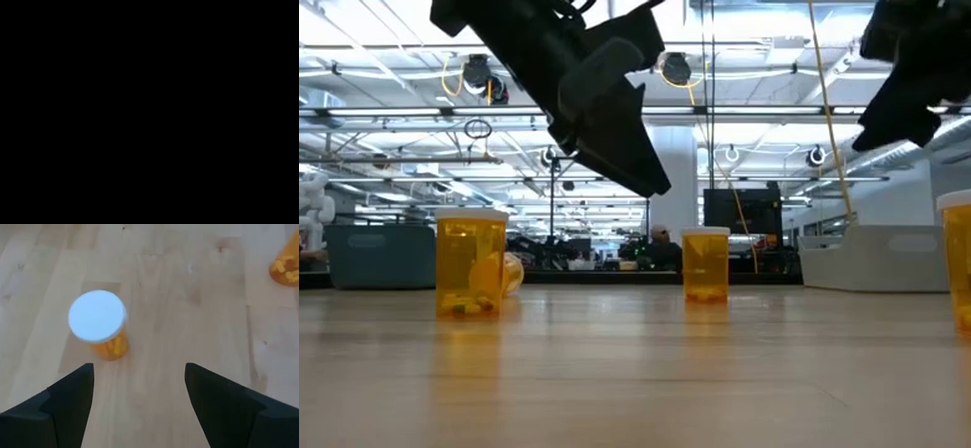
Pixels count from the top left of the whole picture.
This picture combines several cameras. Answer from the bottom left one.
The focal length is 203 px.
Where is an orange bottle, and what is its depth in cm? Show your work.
Pixel: (99, 324)
Opposite edges: (70, 328), (124, 323)
Apparent span = √((124 − 70)² + (328 − 323)²) = 54 px
True span ≈ 4.2 cm
Depth = focal length × true span ÷ apparent span = 203 × 4.2 ÷ 54 = 15.8 cm
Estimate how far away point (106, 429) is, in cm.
18.3
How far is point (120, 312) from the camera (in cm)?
15.4
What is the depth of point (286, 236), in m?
0.238
